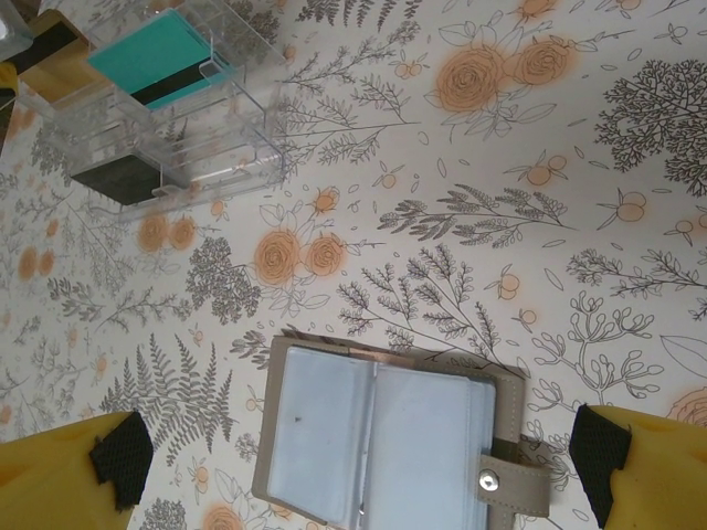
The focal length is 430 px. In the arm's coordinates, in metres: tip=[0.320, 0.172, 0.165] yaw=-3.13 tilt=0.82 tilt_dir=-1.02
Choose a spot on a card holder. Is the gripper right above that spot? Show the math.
Card holder: pixel (379, 441)
Going straight down, the gripper lands at: (496, 395)
Offset right in the picture ≈ -0.066 m
Offset up in the picture ≈ -0.025 m
Picture right, in the arm's axes = (cos(yaw), sin(yaw)) = (cos(-3.13), sin(-3.13)) = (-1.000, -0.012)
Picture up, in the arm's axes = (-sin(yaw), cos(yaw)) = (0.012, -1.000)
Move = offset right × picture right + offset up × picture up = -0.066 × (-1.000, -0.012) + (-0.025) × (0.012, -1.000) = (0.066, 0.026) m
Target = tip + move = (0.320, 0.172) + (0.066, 0.026) = (0.386, 0.198) m
Length of the move = √(0.066² + 0.026²) = 0.071 m
Lined up (within 0.02 m)? 0.071 ≥ 0.02, so no
